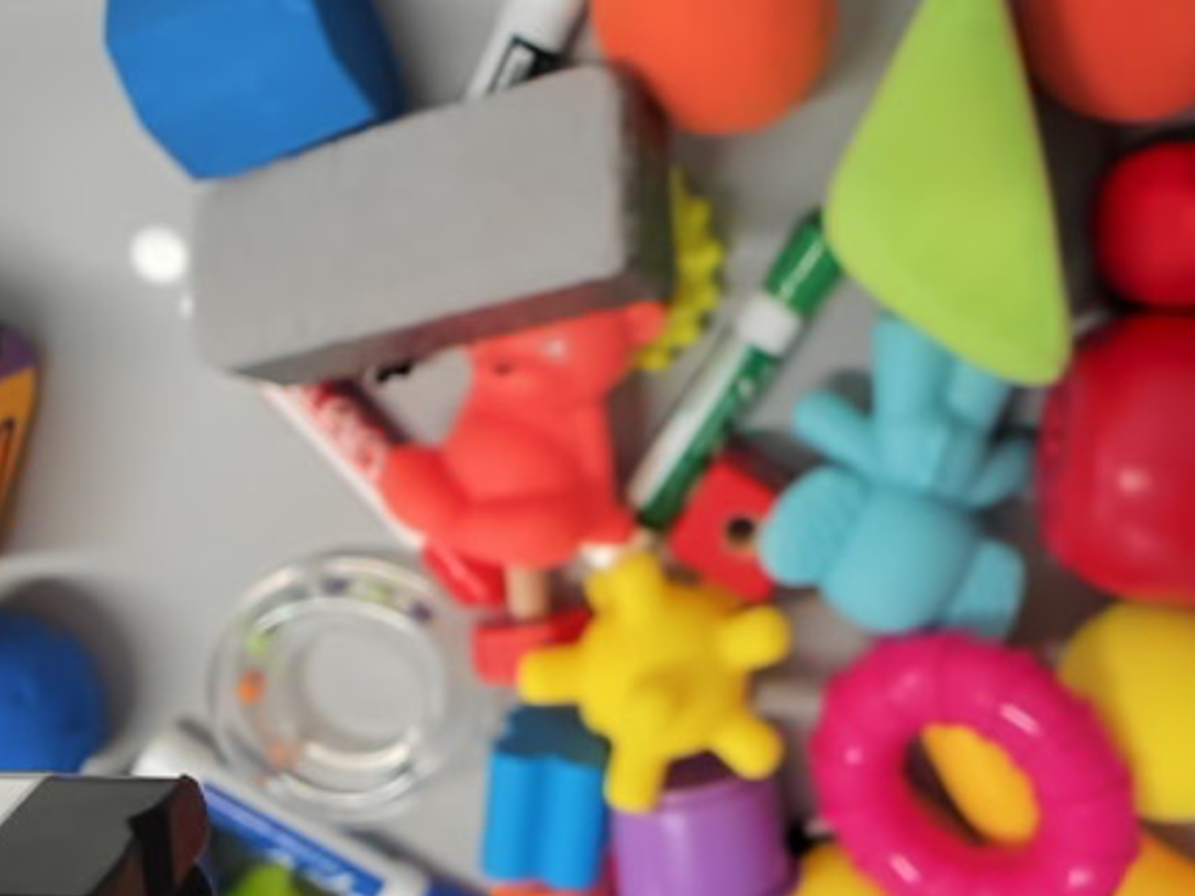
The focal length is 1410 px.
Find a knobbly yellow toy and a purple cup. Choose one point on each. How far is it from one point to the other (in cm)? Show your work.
Knobbly yellow toy: pixel (665, 657), depth ≈ 38.1 cm
Purple cup: pixel (702, 866), depth ≈ 39.5 cm
Difference across the image ≈ 6.1 cm
Depth difference = 39.5 − 38.1 = 1.4 cm
Total distance = √(difference across the image² + depth difference²) = √(6.1² + 1.4²) = 6.3 cm
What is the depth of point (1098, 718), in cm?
37.3
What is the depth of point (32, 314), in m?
0.408
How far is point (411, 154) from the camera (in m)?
0.345
